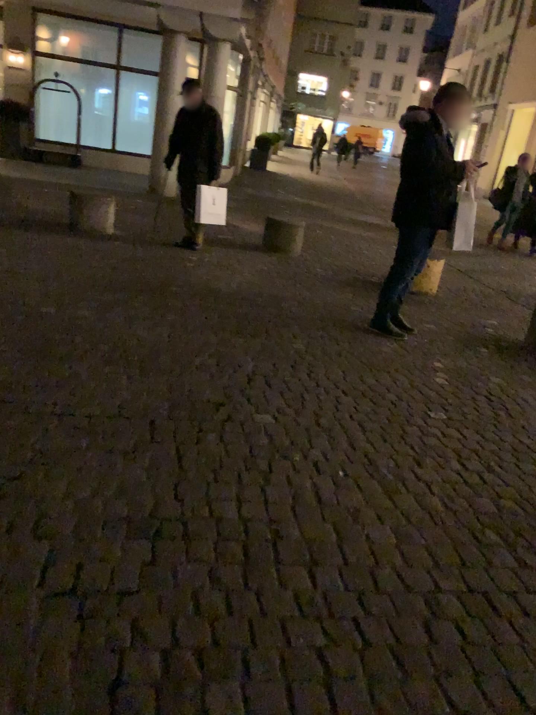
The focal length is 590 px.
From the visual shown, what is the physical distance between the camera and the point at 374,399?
3.26 metres

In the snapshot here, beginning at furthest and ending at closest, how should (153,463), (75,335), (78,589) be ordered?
(75,335), (153,463), (78,589)

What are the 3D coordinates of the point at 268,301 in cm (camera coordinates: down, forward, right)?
(-39, 481, 1)

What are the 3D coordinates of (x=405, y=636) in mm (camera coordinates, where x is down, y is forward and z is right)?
(797, 1635, 382)

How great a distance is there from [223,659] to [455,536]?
1.03 metres

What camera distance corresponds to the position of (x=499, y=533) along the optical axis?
2.18 metres

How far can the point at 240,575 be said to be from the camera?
1.76m

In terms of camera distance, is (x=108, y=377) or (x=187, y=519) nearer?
(x=187, y=519)

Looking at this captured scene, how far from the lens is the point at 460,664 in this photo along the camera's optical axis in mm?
1570

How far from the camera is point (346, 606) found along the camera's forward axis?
67.2 inches

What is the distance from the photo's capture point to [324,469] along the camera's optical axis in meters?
2.44

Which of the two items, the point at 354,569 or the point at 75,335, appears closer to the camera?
the point at 354,569

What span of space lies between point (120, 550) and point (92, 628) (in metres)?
0.30

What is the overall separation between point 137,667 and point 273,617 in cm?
40

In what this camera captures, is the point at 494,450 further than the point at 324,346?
No

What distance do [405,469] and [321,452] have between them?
37 centimetres

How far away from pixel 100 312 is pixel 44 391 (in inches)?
52.1

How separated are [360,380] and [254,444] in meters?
1.16

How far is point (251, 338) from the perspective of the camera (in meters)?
3.92

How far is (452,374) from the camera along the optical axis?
3.87 meters

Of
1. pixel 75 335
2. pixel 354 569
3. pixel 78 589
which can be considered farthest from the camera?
pixel 75 335

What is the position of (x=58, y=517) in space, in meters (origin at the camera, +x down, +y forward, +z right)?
(0.53, 1.88, -0.67)

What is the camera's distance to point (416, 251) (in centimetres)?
425
